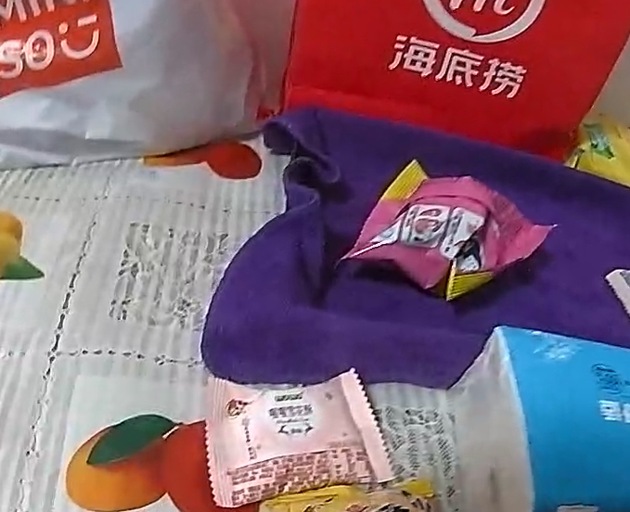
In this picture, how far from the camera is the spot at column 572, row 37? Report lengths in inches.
about 14.1 inches

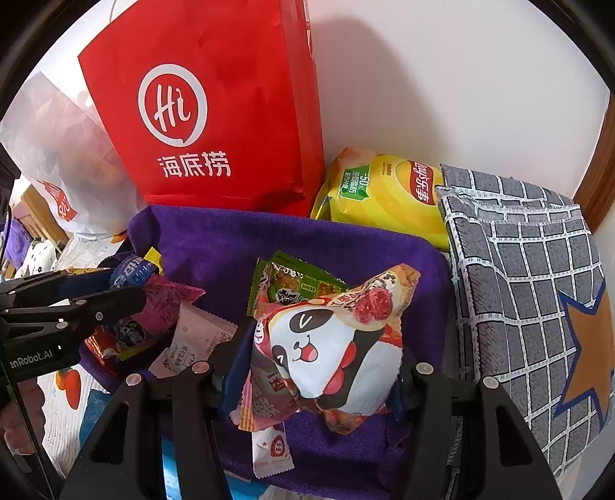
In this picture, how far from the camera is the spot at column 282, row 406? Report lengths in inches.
about 3.6 inches

